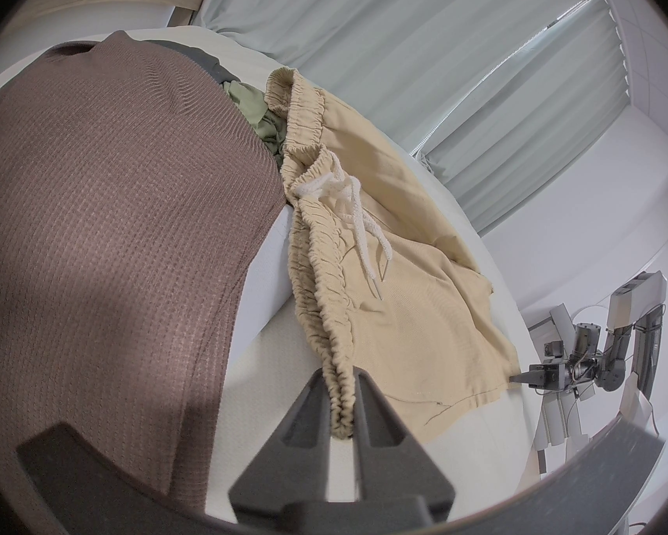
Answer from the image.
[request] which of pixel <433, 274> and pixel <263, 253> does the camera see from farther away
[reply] pixel <433, 274>
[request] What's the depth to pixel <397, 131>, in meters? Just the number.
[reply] 1.063
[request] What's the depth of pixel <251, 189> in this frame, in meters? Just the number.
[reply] 0.096
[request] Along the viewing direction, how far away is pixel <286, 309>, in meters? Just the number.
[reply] 0.118
